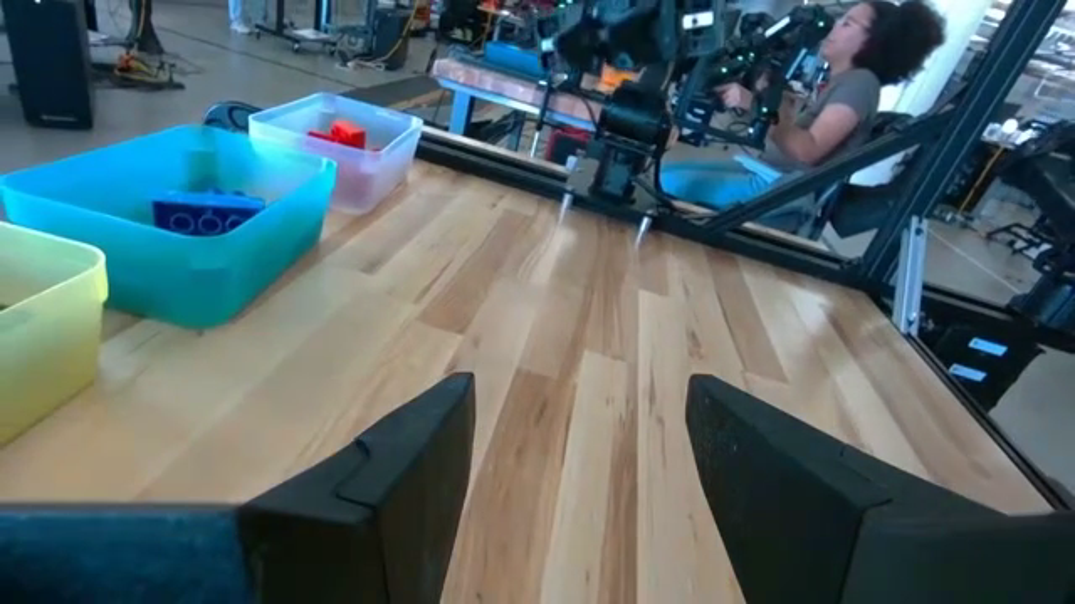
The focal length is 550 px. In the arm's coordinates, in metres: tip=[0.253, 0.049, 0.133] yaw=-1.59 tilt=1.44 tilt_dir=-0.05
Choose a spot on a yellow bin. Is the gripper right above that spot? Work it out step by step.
Yellow bin: at (64, 311)
Spot straight below the gripper: below the picture
Error right in the picture ≈ -0.204 m
Error up in the picture ≈ 0.119 m
Picture right, in the arm's axes = (cos(yaw), sin(yaw)) = (cos(-1.59), sin(-1.59)) = (-0.019, -1.000)
Picture up, in the arm's axes = (-sin(yaw), cos(yaw)) = (1.000, -0.019)
Move = error right × picture right + error up × picture up = -0.204 × (-0.019, -1.000) + 0.119 × (1.000, -0.019) = (0.123, 0.202) m
New position = tip + move = (0.253, 0.049) + (0.123, 0.202) = (0.376, 0.251) m
Distance to move = √(0.123² + 0.202²) = 0.237 m
Lined up (within 0.02 m)? 0.237 ≥ 0.02, so no
